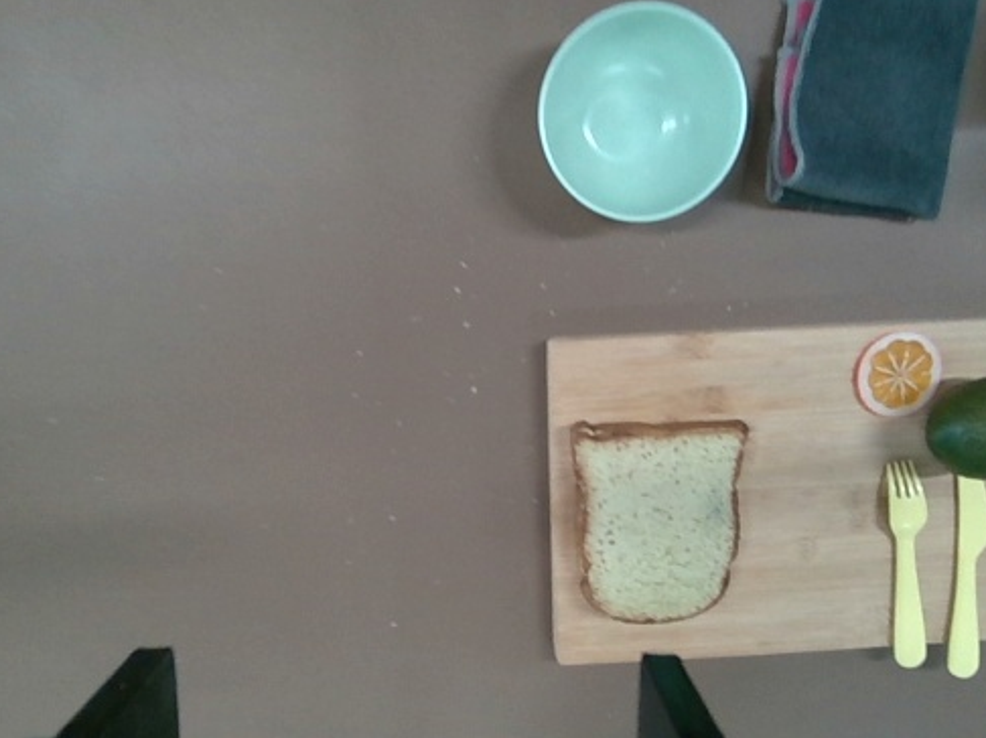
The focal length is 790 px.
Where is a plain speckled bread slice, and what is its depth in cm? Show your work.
Position in the image: (654, 483)
Edge pixels: (580, 522), (738, 520)
Size in the image = √((738 - 580)² + (522 - 520)²) = 158 px
Actual size ≈ 10.7 cm
Distance from the camera = focal length × actual size / size in the image = 790 × 10.7 / 158 = 53.5 cm
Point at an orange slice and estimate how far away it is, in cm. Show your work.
Position in the image: (897, 372)
Edge pixels: (855, 374), (940, 374)
Size in the image = 940 - 855 = 85 px
Actual size ≈ 5.8 cm
Distance from the camera = focal length × actual size / size in the image = 790 × 5.8 / 85 = 53.9 cm
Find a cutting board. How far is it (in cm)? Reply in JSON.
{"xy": [812, 566], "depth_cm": 55.3}
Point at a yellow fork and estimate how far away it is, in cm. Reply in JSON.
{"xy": [905, 503], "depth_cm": 53.2}
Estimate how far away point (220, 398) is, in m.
0.535
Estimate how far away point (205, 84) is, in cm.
49.1
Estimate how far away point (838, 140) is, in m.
0.478
